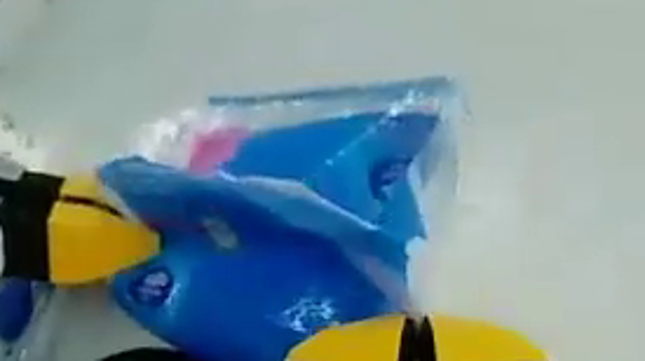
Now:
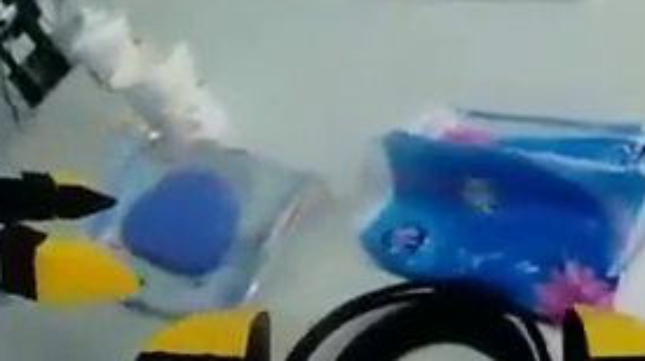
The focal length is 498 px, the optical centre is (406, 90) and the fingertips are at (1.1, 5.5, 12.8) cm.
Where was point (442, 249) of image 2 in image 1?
[191, 294]
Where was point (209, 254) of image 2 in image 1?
[17, 316]
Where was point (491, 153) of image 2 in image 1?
[206, 184]
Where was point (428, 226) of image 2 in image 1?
[174, 269]
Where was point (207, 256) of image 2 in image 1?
[15, 319]
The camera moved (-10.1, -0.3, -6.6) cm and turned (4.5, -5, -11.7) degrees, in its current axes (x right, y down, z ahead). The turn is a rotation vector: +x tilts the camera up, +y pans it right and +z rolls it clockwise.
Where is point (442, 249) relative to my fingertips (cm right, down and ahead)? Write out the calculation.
In image 1: (191, 294)
Lens distortion: too large to triangulate
Estimated depth ≈ 22.5 cm
Right of the camera ≈ 1.7 cm
Down from the camera ≈ 7.5 cm
Offset = (right, down, depth) - fingertips = (1.7, 7.5, 22.5) - (1.1, 5.5, 12.8) = (0.6, 2.0, 9.7) cm
Between the fingers? no
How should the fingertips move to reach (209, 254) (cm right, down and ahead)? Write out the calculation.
In image 1: (17, 316)
Lens distortion: too large to triangulate
Estimated depth ≈ 26.5 cm
Right of the camera ≈ -11.5 cm
Down from the camera ≈ 9.7 cm
Offset = (right, down, depth) - fingertips = (-11.5, 9.7, 26.5) - (1.1, 5.5, 12.8) = (-12.6, 4.2, 13.7) cm
Between the fingers? no
